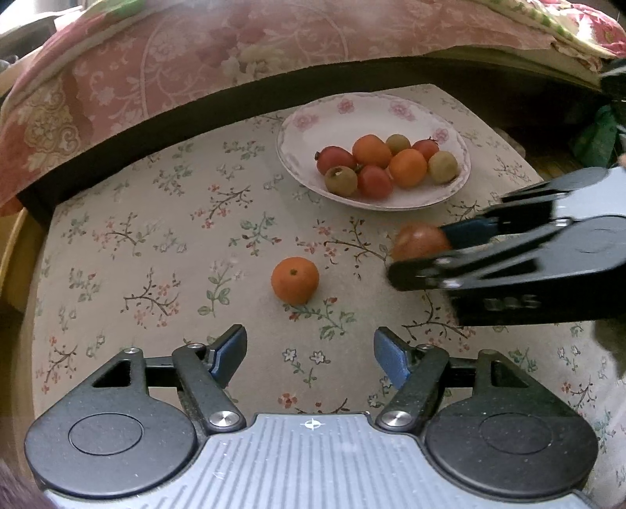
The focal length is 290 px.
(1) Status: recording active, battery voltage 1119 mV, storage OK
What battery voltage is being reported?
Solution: 1119 mV
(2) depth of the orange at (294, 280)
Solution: 19.0 cm.
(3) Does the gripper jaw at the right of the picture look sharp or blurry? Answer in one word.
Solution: Blurry
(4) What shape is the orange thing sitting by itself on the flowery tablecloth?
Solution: Round, like a ball
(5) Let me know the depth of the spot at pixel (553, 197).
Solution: 11.6 cm.
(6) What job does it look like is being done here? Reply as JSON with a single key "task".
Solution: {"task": "moving round fruit between the table and a plate"}
